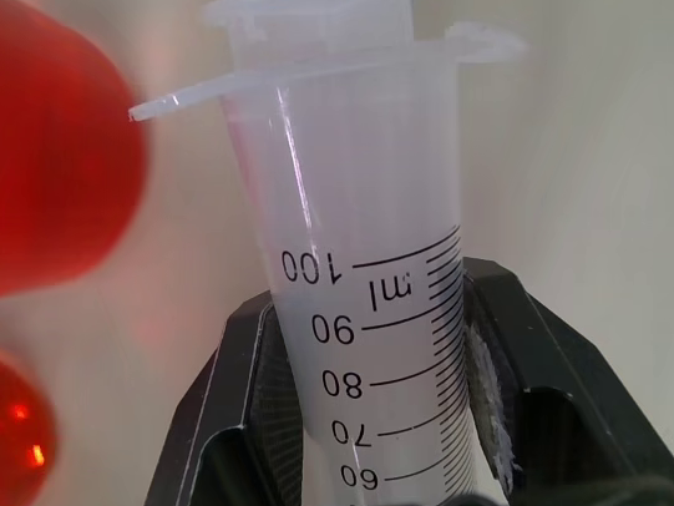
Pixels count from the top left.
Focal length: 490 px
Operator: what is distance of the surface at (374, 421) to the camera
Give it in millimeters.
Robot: 77 millimeters
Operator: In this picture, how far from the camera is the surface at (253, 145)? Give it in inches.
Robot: 2.7 inches
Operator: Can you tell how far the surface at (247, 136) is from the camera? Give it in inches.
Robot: 2.7 inches
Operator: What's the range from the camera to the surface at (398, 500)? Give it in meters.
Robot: 0.082 meters
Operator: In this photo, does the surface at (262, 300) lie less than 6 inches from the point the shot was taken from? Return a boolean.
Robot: True
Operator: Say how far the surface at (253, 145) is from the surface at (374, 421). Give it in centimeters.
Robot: 4.6 centimeters
